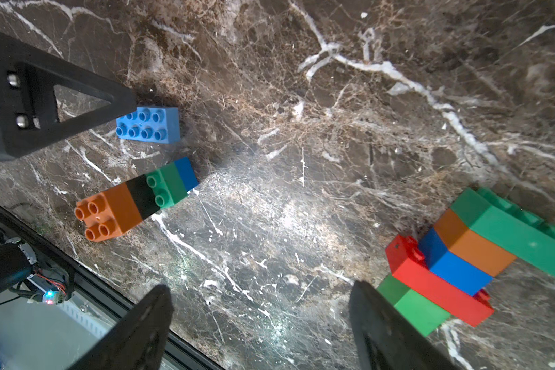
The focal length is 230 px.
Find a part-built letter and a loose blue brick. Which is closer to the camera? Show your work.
Part-built letter: at (459, 255), depth ~ 15.6 cm
Loose blue brick: at (148, 125), depth ~ 22.1 cm
Comparison: 15.6 < 22.1
Answer: part-built letter
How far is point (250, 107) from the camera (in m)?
0.209
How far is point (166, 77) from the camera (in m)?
0.228
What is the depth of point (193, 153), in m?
0.243
